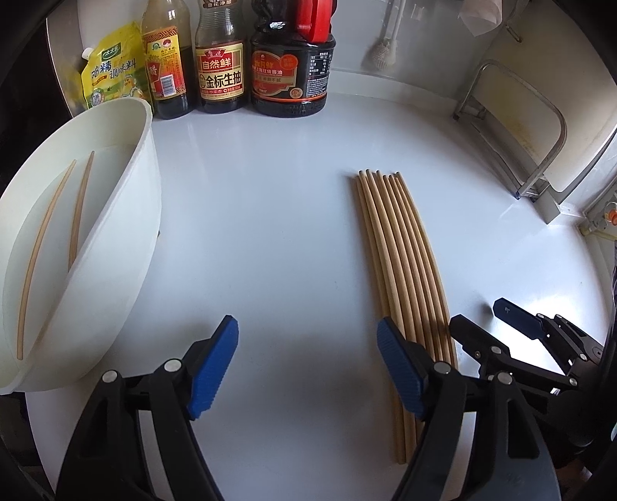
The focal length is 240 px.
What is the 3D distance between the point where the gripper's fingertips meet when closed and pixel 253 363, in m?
0.045

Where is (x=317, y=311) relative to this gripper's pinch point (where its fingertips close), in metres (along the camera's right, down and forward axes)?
(0.007, 0.001, 0.022)

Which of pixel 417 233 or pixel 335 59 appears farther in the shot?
pixel 335 59

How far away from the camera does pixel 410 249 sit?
0.583ft

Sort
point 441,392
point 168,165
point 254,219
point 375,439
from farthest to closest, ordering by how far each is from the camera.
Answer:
point 168,165 → point 254,219 → point 375,439 → point 441,392

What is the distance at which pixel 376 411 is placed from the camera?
12.4 centimetres

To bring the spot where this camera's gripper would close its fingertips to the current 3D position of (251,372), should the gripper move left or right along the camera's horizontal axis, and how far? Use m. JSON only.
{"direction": "left", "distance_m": 0.035}

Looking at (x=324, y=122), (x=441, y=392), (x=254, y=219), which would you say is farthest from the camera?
(x=324, y=122)

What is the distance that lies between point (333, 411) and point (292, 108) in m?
0.302

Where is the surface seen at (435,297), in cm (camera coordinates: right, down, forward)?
(9.7, 3.0, 16.0)

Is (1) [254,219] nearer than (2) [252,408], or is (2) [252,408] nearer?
(2) [252,408]

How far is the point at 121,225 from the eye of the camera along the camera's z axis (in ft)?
0.302

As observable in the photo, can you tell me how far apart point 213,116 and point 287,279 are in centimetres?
24.7

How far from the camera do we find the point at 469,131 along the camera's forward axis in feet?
1.084

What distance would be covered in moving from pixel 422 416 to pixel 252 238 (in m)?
0.154

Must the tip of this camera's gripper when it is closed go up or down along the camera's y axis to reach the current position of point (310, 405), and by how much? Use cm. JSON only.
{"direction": "down", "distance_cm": 5.5}

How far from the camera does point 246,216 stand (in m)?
0.182

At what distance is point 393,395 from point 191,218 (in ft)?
0.660

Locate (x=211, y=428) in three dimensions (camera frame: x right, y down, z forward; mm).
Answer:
(-59, 105, 108)

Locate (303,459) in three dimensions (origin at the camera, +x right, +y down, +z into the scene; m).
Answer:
(-0.003, 0.124, 0.106)

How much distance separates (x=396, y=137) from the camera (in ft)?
0.867

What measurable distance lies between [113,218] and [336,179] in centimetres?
18.3

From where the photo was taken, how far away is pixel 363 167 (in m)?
0.224

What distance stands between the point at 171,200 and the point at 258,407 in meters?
0.181

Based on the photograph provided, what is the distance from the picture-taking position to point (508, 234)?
0.215m

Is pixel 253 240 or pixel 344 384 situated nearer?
pixel 344 384

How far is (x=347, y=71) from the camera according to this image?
0.284 meters
